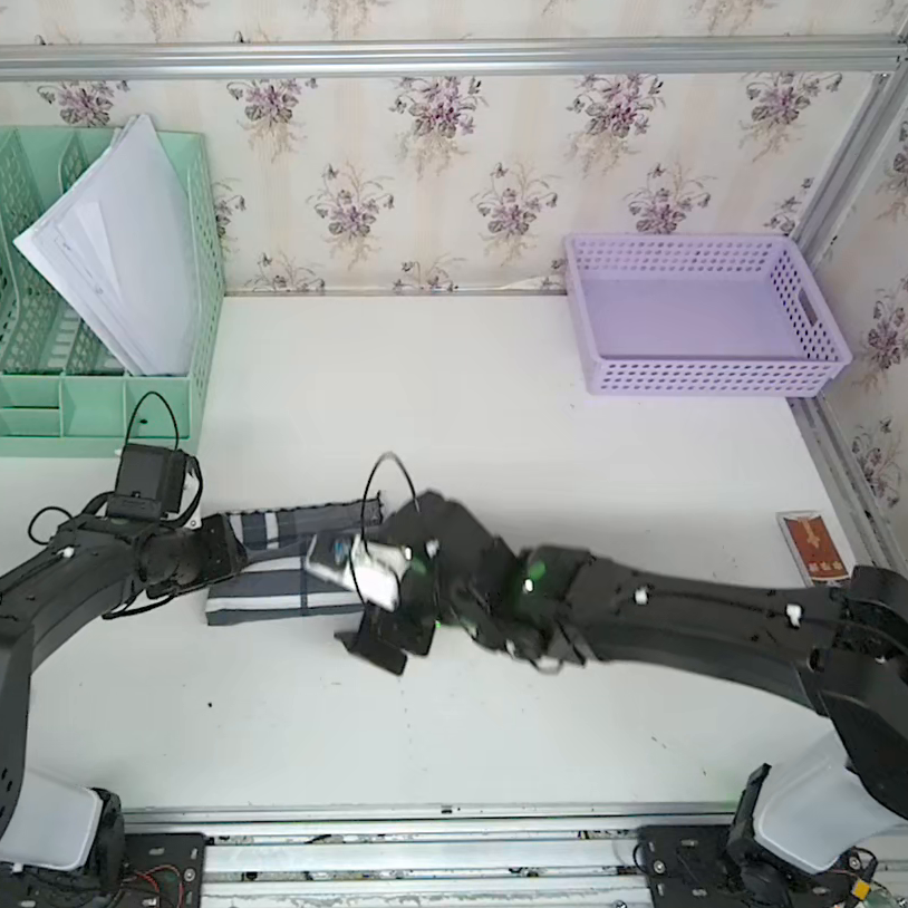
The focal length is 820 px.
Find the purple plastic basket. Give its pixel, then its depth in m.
(655, 314), 1.235 m
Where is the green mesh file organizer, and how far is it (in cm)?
(26, 368), 110.1 cm
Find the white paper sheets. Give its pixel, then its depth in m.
(114, 240), 0.970 m
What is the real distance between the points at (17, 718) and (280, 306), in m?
0.852
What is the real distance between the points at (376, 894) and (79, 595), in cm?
41.4
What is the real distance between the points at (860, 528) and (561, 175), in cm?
59.1
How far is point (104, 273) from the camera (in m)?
0.968
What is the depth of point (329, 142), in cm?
108.5
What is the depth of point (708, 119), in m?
1.070
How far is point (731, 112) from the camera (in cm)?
106.8
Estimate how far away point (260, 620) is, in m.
0.892
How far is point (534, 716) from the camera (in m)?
0.852
